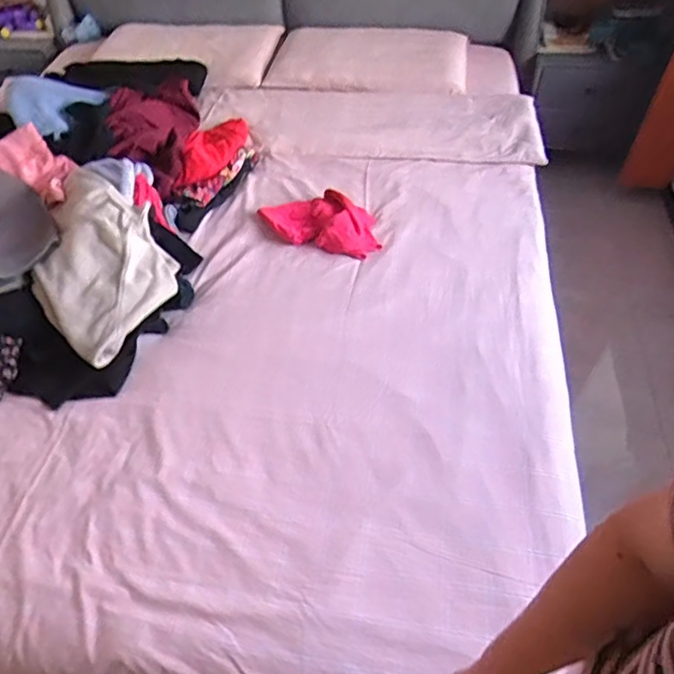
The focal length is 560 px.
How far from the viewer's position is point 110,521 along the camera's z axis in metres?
0.97

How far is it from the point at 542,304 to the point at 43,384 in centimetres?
107.7

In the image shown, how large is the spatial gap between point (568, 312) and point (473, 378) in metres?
0.85

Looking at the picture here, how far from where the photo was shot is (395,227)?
142.2 cm

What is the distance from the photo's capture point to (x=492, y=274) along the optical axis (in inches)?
51.44

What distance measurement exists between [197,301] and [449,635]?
0.88 meters

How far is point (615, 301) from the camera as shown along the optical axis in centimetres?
184.6

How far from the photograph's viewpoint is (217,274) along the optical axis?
4.483 feet

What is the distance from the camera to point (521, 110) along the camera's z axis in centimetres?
164.1

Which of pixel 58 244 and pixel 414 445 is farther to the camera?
pixel 58 244

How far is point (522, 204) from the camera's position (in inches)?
57.73

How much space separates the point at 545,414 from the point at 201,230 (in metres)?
0.95

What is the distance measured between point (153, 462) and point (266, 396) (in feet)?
0.81

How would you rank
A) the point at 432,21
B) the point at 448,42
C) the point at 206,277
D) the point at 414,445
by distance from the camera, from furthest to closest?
the point at 432,21, the point at 448,42, the point at 206,277, the point at 414,445

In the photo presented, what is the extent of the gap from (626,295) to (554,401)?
97.2 centimetres

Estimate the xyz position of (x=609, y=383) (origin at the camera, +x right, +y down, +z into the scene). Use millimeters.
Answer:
(845, 143, 1738)

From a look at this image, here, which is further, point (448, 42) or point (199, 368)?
point (448, 42)

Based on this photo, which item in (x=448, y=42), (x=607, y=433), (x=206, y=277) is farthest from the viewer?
(x=448, y=42)

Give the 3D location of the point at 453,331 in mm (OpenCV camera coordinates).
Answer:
(254, -13, 1215)

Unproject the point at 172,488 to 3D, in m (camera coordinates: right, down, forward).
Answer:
(-0.298, 0.275, 1.008)

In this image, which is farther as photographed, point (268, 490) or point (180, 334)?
point (180, 334)

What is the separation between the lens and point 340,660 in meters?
0.83

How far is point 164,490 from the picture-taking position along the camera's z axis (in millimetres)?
1007
